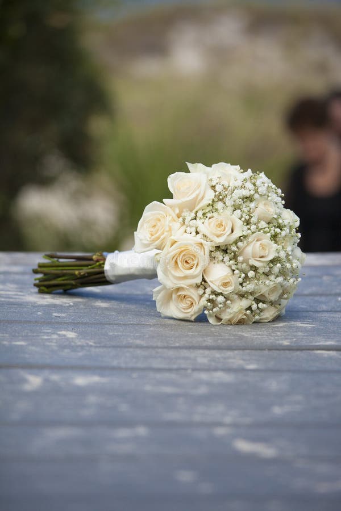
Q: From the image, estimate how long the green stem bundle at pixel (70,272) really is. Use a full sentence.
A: Based on the photo, the length of the green stem bundle at pixel (70,272) is estimated at 0.3ft.
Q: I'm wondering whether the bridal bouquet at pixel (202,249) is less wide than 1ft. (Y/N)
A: Y
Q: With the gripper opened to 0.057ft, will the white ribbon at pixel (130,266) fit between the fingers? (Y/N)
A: N
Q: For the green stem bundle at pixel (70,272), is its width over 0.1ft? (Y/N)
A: Y
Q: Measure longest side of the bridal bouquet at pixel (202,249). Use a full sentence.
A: The object referred to as the bridal bouquet at pixel (202,249) is roughly 1.1ft long.
